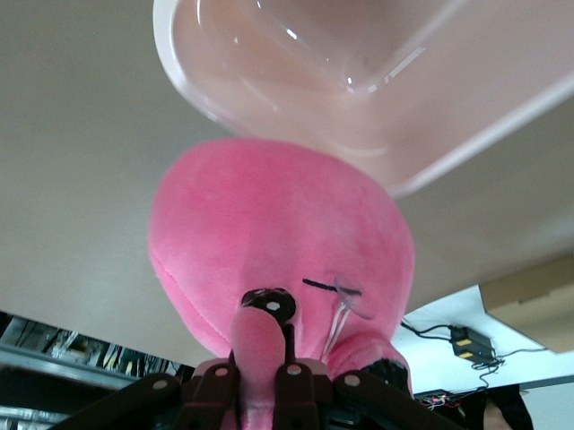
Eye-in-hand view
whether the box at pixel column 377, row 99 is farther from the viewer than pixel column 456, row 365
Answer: no
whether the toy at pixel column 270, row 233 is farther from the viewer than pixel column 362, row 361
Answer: yes
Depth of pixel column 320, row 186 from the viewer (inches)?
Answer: 8.0 inches
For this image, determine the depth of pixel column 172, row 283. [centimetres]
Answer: 19.7 centimetres
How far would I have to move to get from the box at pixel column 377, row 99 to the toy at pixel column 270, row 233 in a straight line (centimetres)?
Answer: 25.4 centimetres
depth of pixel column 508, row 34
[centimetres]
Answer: 29.7 centimetres
